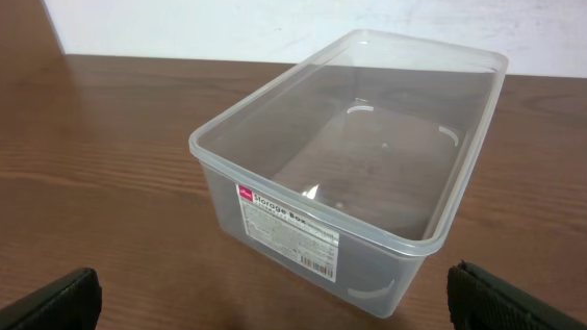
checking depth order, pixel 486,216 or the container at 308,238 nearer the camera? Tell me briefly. The container at 308,238 sits closer.
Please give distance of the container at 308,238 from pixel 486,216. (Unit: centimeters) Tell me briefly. My estimate is 20.3 cm.
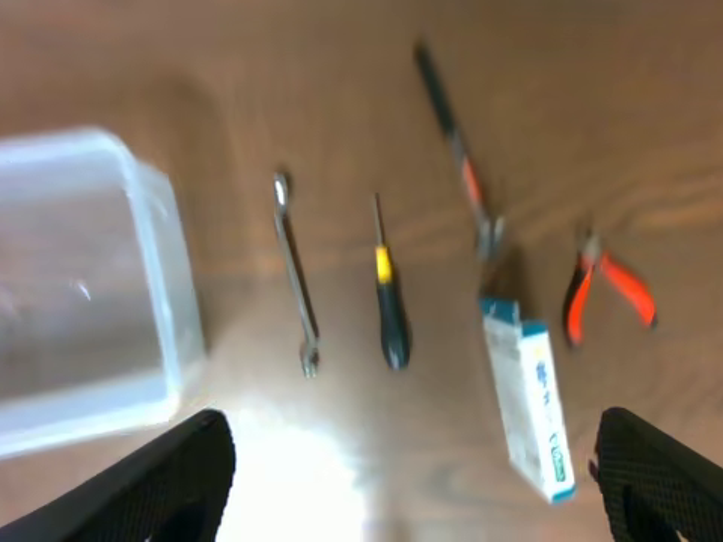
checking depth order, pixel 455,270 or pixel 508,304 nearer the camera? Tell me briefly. Pixel 508,304 sits closer.
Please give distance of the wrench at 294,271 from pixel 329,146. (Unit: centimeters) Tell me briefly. My estimate is 10.7 cm.
